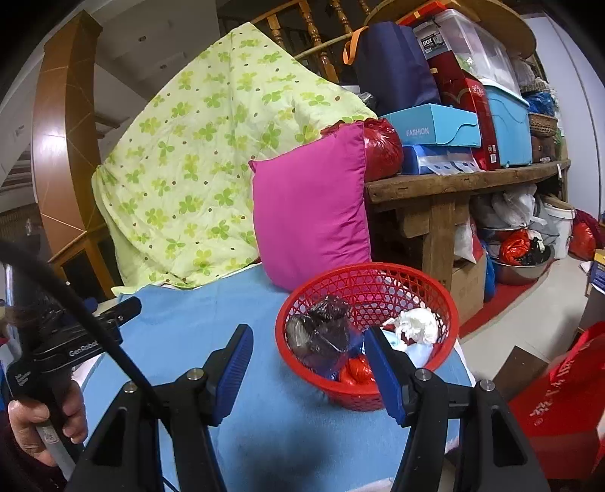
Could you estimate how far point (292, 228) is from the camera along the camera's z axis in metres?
0.49

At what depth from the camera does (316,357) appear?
0.865ft

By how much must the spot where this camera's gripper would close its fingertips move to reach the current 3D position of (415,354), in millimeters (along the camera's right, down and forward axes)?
(114, 56, 84)

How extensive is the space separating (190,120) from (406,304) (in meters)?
1.27

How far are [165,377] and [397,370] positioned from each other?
1.778 ft

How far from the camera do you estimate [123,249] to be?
1.00 m

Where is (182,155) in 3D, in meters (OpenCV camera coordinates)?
(-0.640, -0.570, 0.974)

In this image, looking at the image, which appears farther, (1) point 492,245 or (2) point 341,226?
(1) point 492,245

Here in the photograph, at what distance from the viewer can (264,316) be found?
560mm

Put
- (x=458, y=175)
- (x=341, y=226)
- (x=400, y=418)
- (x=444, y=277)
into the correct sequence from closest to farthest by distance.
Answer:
1. (x=400, y=418)
2. (x=341, y=226)
3. (x=458, y=175)
4. (x=444, y=277)

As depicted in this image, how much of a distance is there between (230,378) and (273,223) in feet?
1.57

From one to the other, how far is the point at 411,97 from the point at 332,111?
25.5 cm

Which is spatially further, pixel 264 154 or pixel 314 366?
pixel 264 154

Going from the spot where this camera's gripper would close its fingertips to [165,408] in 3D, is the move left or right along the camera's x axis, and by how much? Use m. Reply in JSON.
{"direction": "left", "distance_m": 0.053}

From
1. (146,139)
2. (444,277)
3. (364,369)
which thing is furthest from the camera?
(146,139)

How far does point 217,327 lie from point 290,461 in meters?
0.41

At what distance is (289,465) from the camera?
225 mm

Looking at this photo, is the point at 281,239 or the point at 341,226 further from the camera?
the point at 281,239

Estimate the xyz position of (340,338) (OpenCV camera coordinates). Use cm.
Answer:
(4.2, 8.7, 27.2)

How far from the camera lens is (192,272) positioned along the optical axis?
98.0cm

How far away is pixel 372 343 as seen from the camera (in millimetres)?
104

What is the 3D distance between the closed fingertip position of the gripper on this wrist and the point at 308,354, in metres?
0.15

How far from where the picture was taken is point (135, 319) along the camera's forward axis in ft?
2.24

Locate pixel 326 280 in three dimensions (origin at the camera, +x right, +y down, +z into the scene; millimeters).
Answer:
(34, 24, 388)

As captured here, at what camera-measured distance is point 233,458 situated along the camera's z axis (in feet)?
0.78

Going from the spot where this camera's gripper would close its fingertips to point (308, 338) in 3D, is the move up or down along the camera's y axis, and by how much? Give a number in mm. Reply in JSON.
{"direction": "down", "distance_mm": 52}

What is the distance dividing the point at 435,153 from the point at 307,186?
380 mm
